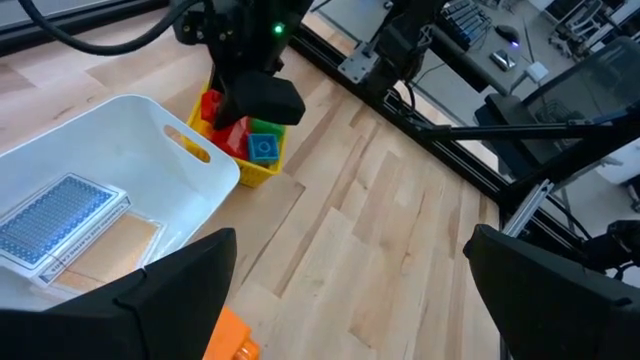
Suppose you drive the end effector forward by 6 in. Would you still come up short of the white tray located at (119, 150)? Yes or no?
yes
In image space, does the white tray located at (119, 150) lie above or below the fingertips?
above
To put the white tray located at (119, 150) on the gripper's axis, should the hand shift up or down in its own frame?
down
